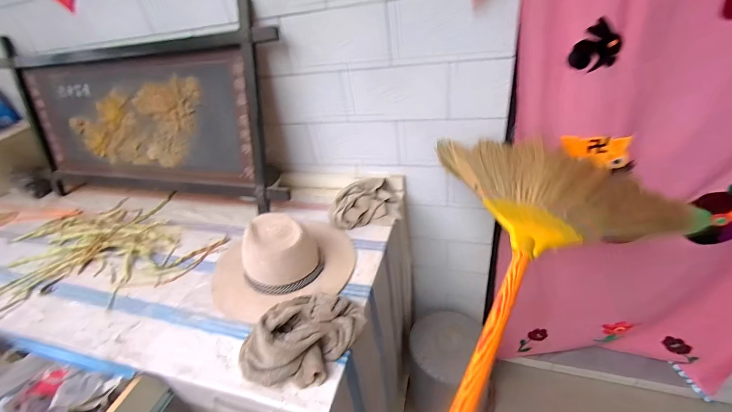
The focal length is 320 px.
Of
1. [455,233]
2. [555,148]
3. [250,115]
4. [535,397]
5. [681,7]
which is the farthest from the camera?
[535,397]

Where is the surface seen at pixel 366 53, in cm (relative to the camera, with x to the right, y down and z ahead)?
(0.1, -37.2, 77.4)

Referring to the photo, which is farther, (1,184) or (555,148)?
(1,184)

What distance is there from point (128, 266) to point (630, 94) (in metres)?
1.244

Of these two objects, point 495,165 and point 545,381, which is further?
point 545,381

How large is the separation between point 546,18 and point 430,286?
0.900 metres

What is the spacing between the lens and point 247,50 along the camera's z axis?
2.602 feet

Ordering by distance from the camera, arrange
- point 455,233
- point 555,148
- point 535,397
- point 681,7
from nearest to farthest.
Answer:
point 681,7 → point 555,148 → point 455,233 → point 535,397

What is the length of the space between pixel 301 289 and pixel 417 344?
1.752ft

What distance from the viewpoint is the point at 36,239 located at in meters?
1.045

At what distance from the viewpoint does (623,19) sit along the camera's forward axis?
0.585m

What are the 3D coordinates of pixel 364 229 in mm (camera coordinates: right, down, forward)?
(-3, 62, 827)

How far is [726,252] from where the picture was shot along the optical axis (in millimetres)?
885

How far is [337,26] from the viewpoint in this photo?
0.756 metres

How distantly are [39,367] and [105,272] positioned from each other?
0.232m

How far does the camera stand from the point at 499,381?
1.225 meters

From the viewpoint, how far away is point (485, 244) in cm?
99.5

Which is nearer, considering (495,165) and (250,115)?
(495,165)

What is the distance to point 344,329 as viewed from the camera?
57.1 centimetres

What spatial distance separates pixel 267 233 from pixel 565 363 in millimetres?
1274

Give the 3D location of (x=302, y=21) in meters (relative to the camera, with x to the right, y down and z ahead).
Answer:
(-0.157, -0.453, 0.780)

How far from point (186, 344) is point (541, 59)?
92.8cm

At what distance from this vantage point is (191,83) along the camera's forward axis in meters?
0.926
